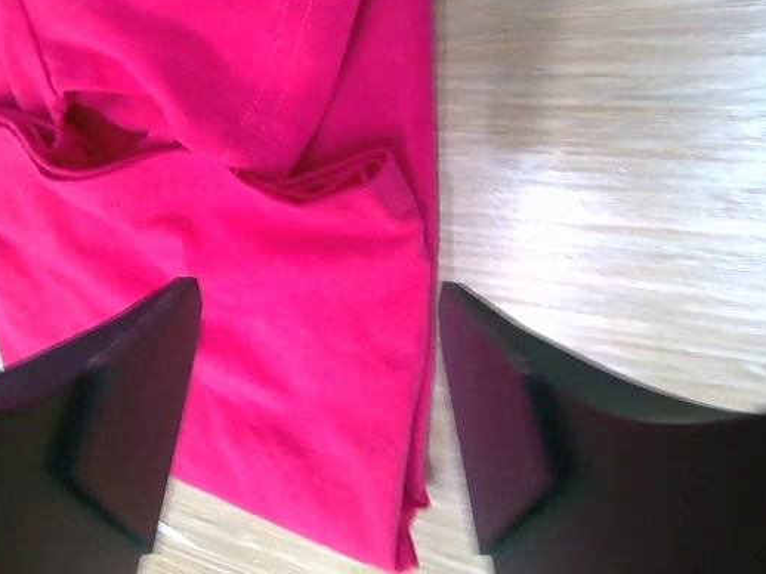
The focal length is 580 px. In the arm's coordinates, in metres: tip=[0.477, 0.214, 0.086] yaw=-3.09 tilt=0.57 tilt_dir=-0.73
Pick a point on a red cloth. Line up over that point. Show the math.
Red cloth: at (173, 59)
Where the gripper would land: (378, 212)
Gap right in the image ≈ -0.071 m
Gap up in the image ≈ 0.043 m
Image right, in the arm's axes = (cos(yaw), sin(yaw)) = (cos(-3.09), sin(-3.09)) = (-0.999, -0.052)
Image up, in the arm's axes = (-sin(yaw), cos(yaw)) = (0.052, -0.999)
Move = gap right × image right + gap up × image up = -0.071 × (-0.999, -0.052) + 0.043 × (0.052, -0.999) = (0.073, -0.039) m
Target = tip + move = (0.477, 0.214) + (0.073, -0.039) = (0.550, 0.175) m
Distance to move = √(0.073² + (-0.039)²) = 0.083 m
Lined up to begin with (within 0.02 m)? 0.083 ≥ 0.02, so no
